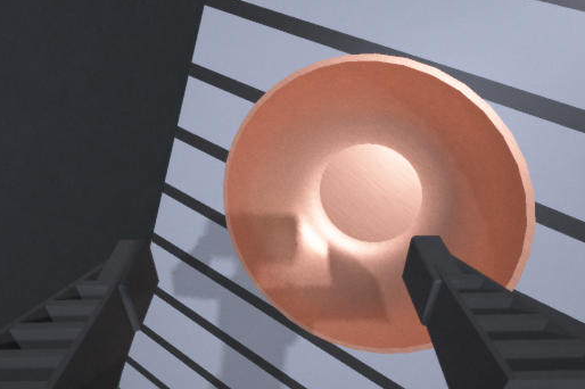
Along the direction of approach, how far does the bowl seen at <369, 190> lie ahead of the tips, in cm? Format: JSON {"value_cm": 10.3}
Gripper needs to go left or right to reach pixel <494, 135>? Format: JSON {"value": "right"}
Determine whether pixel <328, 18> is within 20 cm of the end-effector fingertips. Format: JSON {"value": true}
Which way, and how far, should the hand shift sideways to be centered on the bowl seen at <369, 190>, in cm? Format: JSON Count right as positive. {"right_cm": 5.6}
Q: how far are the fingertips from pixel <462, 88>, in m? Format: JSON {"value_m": 0.108}
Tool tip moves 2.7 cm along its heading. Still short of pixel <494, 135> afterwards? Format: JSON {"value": true}
